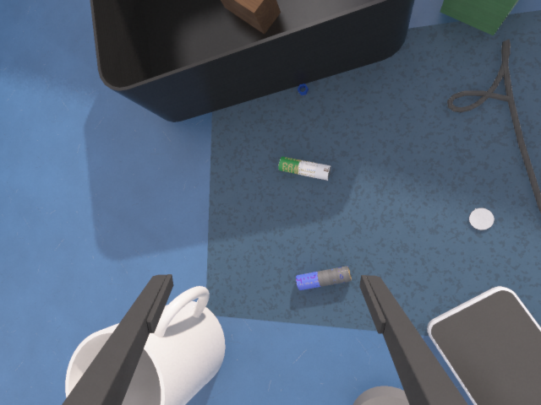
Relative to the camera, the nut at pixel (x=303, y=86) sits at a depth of 34 cm.
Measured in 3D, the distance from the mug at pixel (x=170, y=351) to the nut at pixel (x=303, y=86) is 27 cm.
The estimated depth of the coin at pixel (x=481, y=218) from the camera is 28 cm.
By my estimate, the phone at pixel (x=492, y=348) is 27 cm from the camera.
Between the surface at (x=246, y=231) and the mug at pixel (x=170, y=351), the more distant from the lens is the surface at (x=246, y=231).
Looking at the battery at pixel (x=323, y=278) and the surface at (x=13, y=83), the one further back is the surface at (x=13, y=83).
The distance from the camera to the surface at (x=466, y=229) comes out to 29 cm.
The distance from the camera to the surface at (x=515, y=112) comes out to 28 cm.
